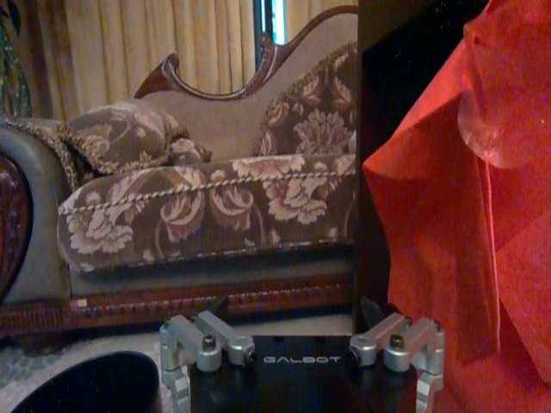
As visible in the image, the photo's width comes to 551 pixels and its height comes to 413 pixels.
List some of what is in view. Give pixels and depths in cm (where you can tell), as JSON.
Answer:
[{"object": "bin", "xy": [87, 386], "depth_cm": 51.9}, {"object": "bag", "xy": [465, 207]}]

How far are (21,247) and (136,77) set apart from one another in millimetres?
1608

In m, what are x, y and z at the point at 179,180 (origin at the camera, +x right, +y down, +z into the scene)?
(-0.310, -0.073, 0.875)

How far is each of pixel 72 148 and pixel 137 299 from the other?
1.444 ft

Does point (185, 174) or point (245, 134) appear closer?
point (185, 174)

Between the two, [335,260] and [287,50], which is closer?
[335,260]

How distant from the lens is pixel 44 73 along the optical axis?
7.144 feet

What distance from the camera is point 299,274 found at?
100.5cm

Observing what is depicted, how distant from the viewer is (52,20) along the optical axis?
6.893ft

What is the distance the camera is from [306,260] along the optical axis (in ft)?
3.257

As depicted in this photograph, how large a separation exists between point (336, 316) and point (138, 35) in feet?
7.041

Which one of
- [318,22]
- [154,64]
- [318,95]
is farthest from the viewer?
[154,64]

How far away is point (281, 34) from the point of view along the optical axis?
225.3cm

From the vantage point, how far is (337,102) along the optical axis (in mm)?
1489

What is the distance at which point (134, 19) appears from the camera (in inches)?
83.77

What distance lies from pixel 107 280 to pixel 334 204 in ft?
2.589

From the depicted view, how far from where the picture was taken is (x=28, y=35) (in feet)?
6.927

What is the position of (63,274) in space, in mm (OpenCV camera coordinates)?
(-718, 157, 923)
